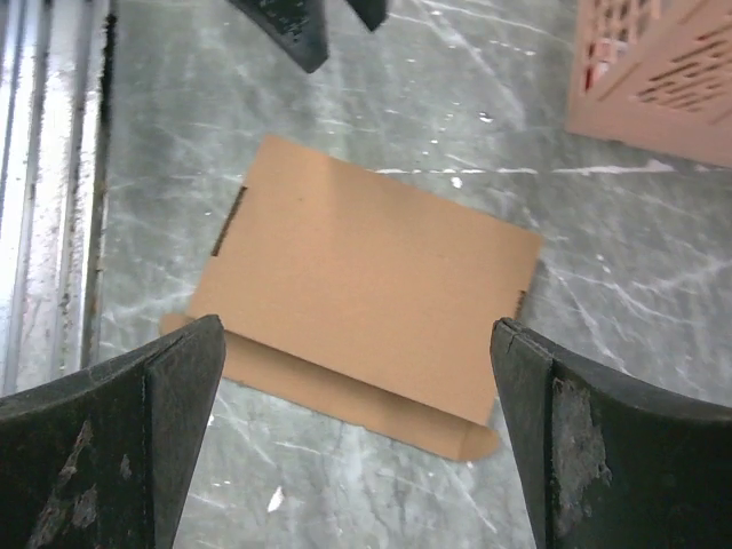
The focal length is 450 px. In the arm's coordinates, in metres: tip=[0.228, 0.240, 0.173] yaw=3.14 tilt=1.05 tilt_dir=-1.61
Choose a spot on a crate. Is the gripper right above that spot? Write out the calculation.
Crate: pixel (652, 73)
Going straight down, the gripper lands at: (357, 334)
Offset right in the image ≈ 0.186 m
Offset up in the image ≈ 0.163 m
Image right, in the arm's axes = (cos(yaw), sin(yaw)) = (cos(3.14), sin(3.14)) = (-1.000, 0.002)
Image up, in the arm's axes = (-sin(yaw), cos(yaw)) = (-0.002, -1.000)
Move = offset right * image right + offset up * image up = 0.186 * (-1.000, 0.002) + 0.163 * (-0.002, -1.000) = (-0.186, -0.163) m
Goal = tip + move = (0.228, 0.240) + (-0.186, -0.163) = (0.042, 0.077) m
Distance to move = sqrt((-0.186)^2 + (-0.163)^2) = 0.247 m
Lined up (within 0.02 m)? 0.247 >= 0.02, so no
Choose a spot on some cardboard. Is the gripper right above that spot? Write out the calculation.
Cardboard: pixel (359, 288)
Going straight down, the gripper lands at: (357, 334)
Offset right in the image ≈ 0.001 m
Offset up in the image ≈ 0.028 m
Image right, in the arm's axes = (cos(yaw), sin(yaw)) = (cos(3.14), sin(3.14)) = (-1.000, 0.002)
Image up, in the arm's axes = (-sin(yaw), cos(yaw)) = (-0.002, -1.000)
Move = offset right * image right + offset up * image up = 0.001 * (-1.000, 0.002) + 0.028 * (-0.002, -1.000) = (-0.001, -0.028) m
Goal = tip + move = (0.228, 0.240) + (-0.001, -0.028) = (0.227, 0.212) m
Distance to move = sqrt((-0.001)^2 + (-0.028)^2) = 0.028 m
Lined up (within 0.02 m)? 0.028 >= 0.02, so no
